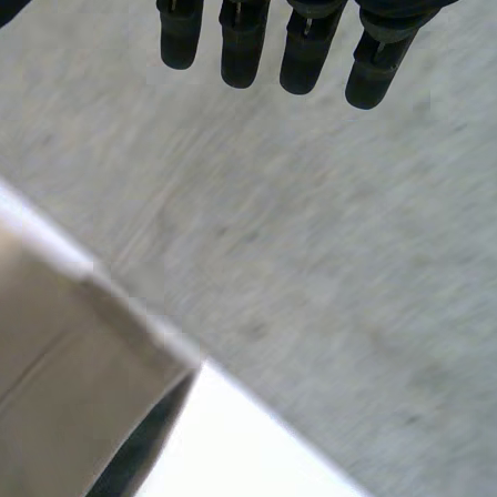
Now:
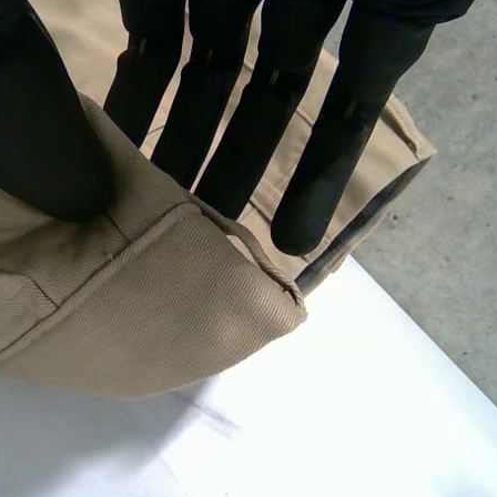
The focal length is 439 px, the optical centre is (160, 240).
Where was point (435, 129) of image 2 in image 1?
[277, 234]
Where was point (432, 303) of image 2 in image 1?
[311, 413]
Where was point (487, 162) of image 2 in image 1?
[330, 263]
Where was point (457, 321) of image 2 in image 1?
[339, 429]
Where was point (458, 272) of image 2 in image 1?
[329, 377]
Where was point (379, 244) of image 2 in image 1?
[250, 357]
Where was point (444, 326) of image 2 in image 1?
[328, 437]
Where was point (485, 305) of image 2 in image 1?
[360, 409]
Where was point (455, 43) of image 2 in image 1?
[277, 152]
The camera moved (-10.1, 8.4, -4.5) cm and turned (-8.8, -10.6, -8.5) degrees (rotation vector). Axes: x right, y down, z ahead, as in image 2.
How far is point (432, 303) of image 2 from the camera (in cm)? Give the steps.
Same point in image 1: (311, 413)
Lens distortion: small
Corrected for the turn = (311, 413) rotated by (8.8, 10.6, 8.5) degrees = (374, 376)
Shift in y = 376 - 303 = 73 px
Pixels from centre = 376 - 240 = 136 px
Depth = (focal length × move down - pixels from centre × move ahead) / shift = (439 × 8.4 - 136 × (-4.5)) / 73 = (3687.6 - (-612)) / 73 = 4299.6 / 73 = 58.9 cm
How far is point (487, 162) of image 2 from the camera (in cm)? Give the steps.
Same point in image 1: (330, 263)
Lens distortion: too large to triangulate
Depth ≈ 53.4 cm
